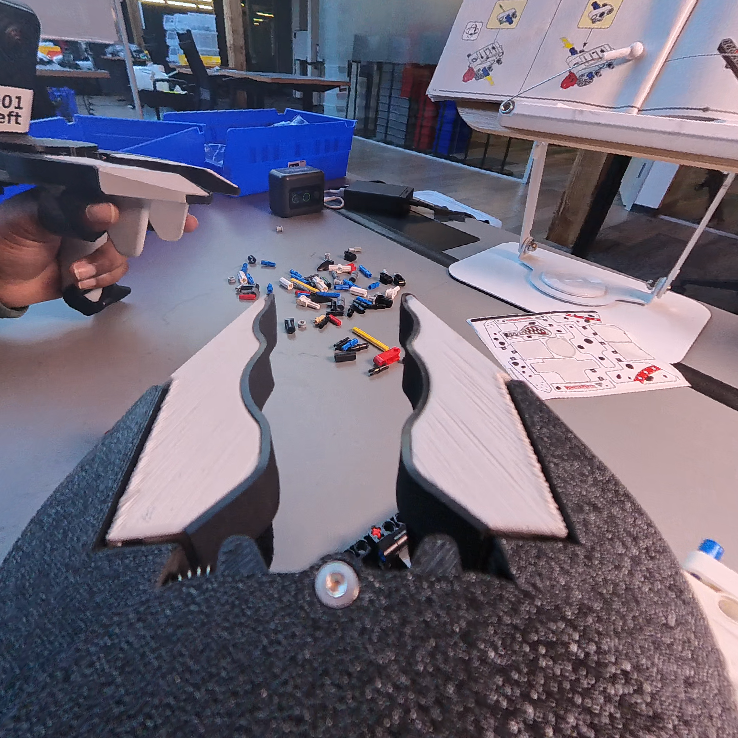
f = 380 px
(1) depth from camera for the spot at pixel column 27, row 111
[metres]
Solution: 0.241 m.
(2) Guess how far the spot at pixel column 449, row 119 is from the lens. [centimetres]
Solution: 444.2 cm.
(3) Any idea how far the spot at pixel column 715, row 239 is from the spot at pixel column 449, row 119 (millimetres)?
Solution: 3005 mm.
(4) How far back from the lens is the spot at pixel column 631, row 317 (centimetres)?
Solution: 38.7 cm.
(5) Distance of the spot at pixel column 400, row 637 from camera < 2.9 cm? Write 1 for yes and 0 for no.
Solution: 0
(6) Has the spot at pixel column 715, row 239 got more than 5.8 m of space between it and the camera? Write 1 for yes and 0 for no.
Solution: 0
